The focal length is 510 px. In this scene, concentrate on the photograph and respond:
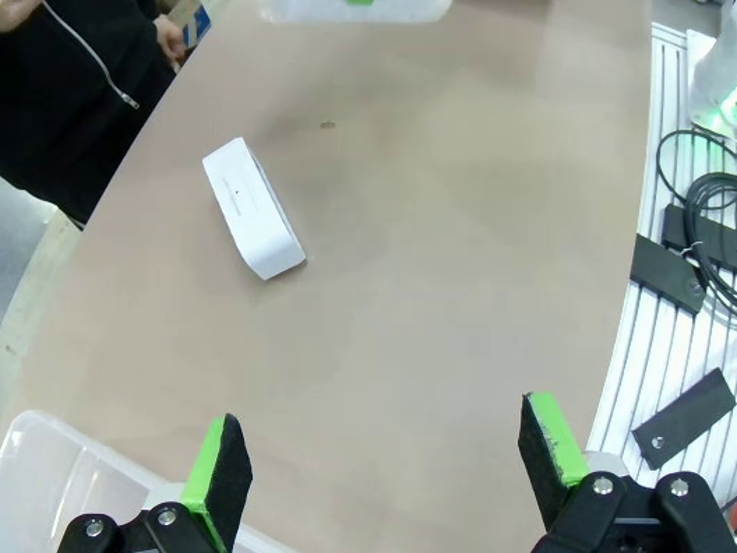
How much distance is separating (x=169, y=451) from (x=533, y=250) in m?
0.411

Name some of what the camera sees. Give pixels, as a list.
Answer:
- clear tub (64,493)

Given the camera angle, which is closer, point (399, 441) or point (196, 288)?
point (399, 441)

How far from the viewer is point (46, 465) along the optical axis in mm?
403

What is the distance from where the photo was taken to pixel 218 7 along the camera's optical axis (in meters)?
2.013

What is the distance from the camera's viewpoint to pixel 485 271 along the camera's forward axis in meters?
0.480

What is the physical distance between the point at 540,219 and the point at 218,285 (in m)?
0.336

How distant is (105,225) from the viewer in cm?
54.7

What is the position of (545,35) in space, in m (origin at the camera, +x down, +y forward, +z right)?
(-0.309, 0.573, 0.229)

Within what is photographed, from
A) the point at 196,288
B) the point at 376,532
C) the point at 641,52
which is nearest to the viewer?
the point at 376,532

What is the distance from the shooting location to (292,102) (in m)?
0.573

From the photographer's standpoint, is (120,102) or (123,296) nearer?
(123,296)

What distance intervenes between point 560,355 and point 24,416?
49.7 cm

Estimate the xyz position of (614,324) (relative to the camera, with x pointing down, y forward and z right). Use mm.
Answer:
(46, 448, 238)

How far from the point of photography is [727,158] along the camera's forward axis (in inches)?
25.48

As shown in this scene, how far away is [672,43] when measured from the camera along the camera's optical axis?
2.433 ft

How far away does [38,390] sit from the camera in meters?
0.486

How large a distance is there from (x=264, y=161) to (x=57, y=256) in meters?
1.480
